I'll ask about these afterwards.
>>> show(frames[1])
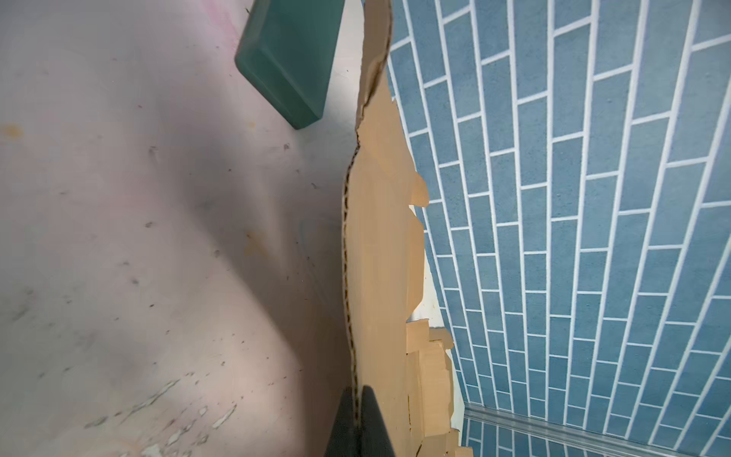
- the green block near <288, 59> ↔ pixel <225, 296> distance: 16.4 cm
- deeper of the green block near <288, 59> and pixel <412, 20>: Pixel <412, 20>
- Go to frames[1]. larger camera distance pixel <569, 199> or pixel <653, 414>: Pixel <653, 414>
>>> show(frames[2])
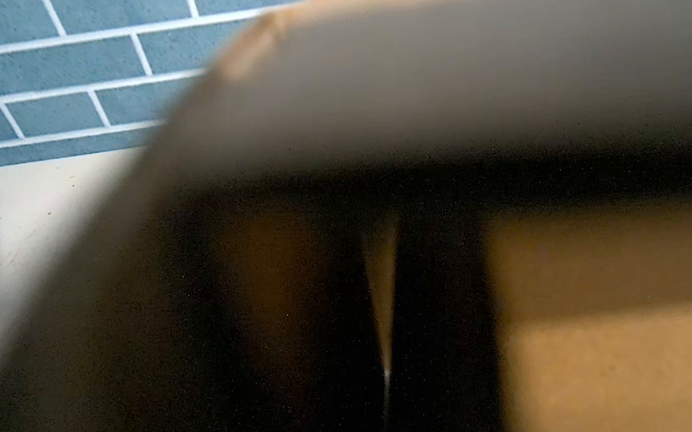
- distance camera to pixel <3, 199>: 40.3 cm
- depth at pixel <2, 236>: 35.2 cm
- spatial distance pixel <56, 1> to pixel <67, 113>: 10.1 cm
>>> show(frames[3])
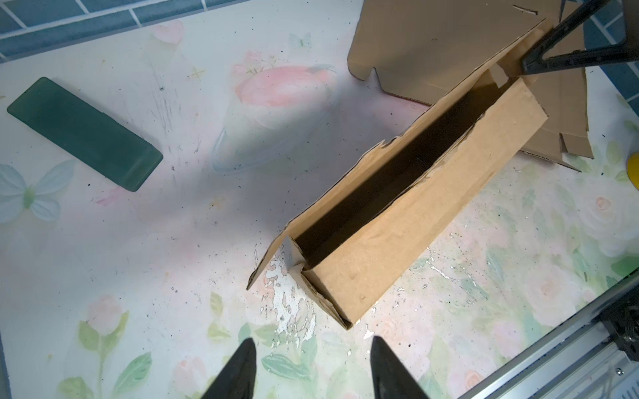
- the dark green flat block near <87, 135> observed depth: 31.0 cm
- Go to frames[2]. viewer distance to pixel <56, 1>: 42.7 cm
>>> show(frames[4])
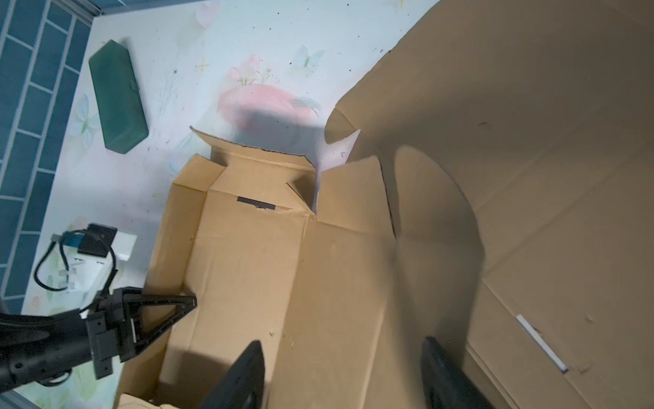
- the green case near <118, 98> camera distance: 46.2 cm
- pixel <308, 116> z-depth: 36.0 cm
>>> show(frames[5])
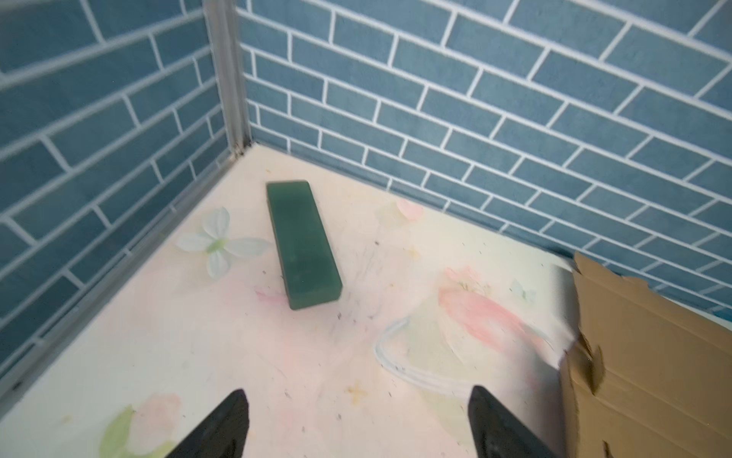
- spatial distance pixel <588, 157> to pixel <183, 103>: 62.0 cm
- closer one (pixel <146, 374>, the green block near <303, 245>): Pixel <146, 374>
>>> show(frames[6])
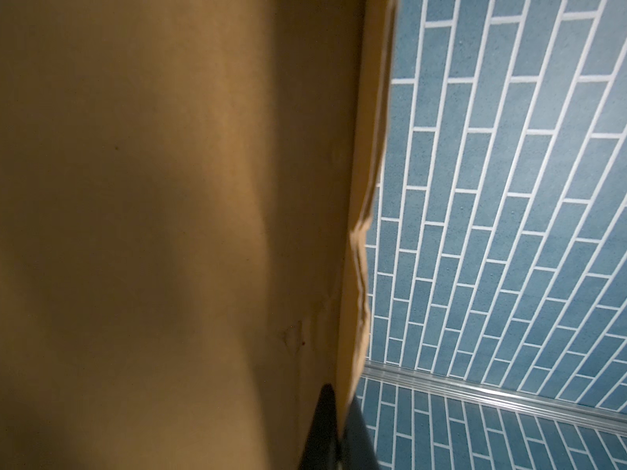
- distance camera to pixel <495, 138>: 39.4 cm
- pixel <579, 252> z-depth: 42.5 cm
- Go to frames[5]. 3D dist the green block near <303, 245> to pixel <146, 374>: 20.7 cm
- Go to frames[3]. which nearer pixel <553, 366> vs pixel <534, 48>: Pixel <534, 48>
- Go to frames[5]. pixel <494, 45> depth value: 33.5 cm
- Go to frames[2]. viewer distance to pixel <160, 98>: 47.1 cm
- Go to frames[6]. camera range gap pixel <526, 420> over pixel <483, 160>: 17.3 cm
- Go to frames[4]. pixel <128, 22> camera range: 52.8 cm
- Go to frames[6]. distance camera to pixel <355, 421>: 7.2 cm
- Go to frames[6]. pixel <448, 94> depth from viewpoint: 38.9 cm
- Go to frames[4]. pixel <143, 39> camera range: 50.6 cm
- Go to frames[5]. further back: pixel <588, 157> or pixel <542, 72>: Pixel <588, 157>
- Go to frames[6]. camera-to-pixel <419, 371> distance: 68.3 cm
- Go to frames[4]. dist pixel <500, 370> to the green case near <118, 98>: 66.7 cm
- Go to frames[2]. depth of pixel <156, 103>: 47.5 cm
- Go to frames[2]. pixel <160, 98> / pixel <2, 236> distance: 18.8 cm
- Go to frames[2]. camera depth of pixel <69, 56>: 45.2 cm
